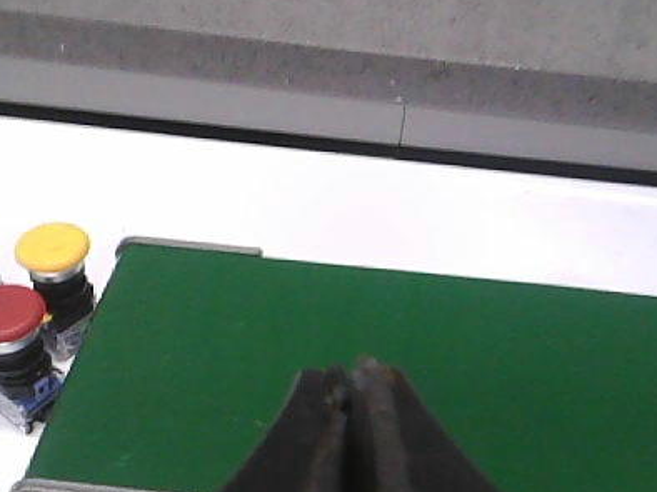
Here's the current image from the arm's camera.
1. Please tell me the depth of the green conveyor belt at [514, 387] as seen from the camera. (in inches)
around 15.4in
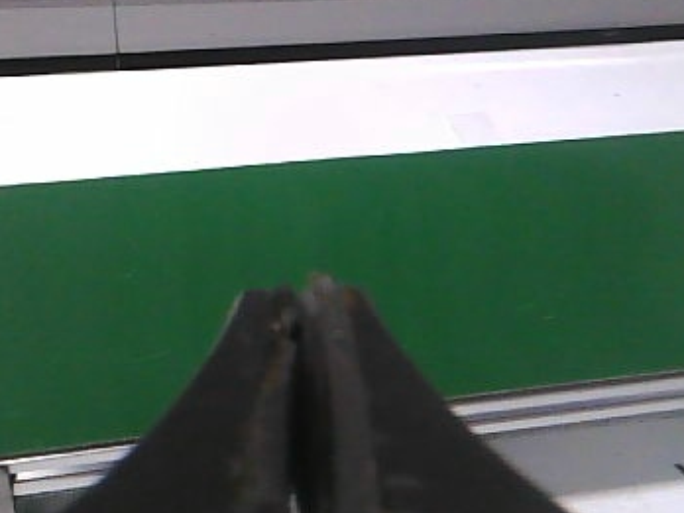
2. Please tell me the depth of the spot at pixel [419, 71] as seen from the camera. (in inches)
around 26.2in
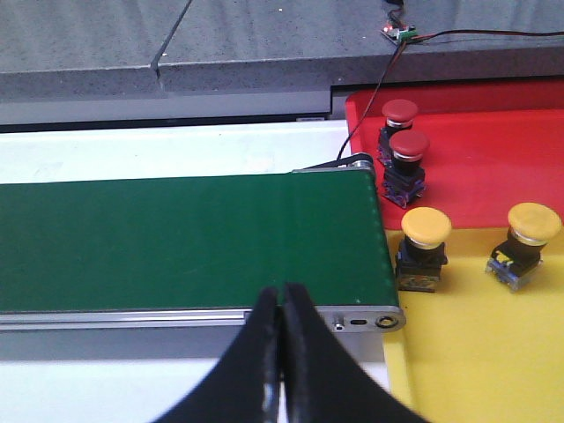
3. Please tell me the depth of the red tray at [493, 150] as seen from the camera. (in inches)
around 20.3in
